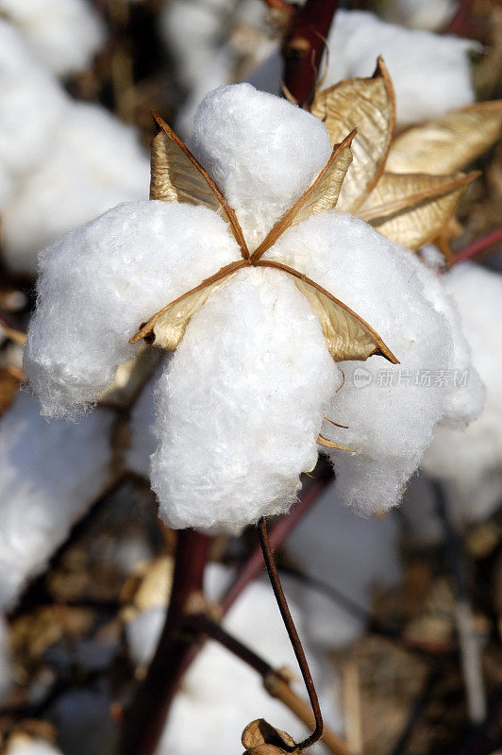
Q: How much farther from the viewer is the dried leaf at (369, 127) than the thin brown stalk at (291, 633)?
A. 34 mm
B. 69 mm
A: A.
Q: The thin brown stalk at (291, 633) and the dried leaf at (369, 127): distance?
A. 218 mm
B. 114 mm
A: B.
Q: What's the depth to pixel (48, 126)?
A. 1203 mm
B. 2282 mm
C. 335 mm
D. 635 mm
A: C.
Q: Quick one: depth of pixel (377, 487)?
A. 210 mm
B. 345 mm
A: A.
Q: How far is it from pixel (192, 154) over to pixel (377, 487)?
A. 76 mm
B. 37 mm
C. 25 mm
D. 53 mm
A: A.
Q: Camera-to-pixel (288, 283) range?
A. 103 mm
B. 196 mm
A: B.
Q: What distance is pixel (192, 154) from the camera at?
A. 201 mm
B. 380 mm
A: A.
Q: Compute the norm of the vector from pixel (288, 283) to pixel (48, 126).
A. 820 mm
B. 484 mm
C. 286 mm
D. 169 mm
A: D.
